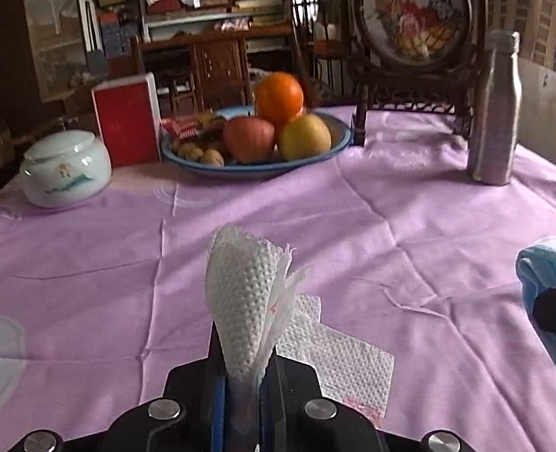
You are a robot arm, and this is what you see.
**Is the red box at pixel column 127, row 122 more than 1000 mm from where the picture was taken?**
No

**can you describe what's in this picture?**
a gripper is holding some white paper tissue over a table covered with a purple cloth. further back there's a blue-rimmed dish of fruit, a white lidded jar, a red box and a metal bottle. behind the table there's some dark wooden furniture and cluttered shelves.

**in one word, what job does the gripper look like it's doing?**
wiping

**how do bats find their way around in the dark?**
most of them make high-pitched sounds and listen for the echoes.

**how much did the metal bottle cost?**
can't tell from the photo

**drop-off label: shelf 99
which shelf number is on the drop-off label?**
shelf 99

